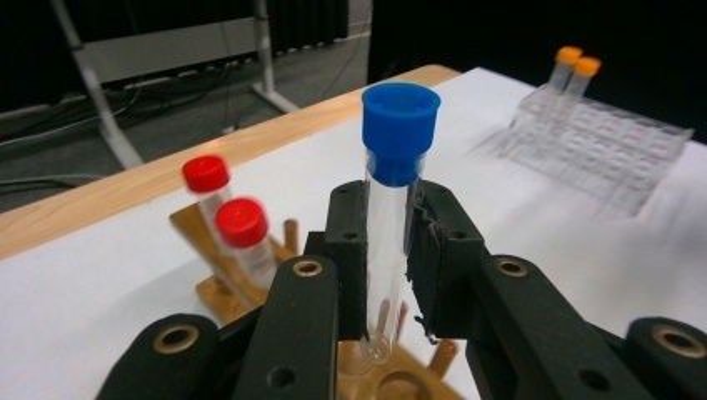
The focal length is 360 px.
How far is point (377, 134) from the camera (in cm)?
6.6
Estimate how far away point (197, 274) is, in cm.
28.9
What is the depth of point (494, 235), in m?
0.34
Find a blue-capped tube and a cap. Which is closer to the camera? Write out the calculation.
Blue-capped tube: pixel (401, 104), depth ≈ 7.0 cm
Cap: pixel (242, 220), depth ≈ 14.9 cm
Depths: 7.0 < 14.9
Closer: blue-capped tube
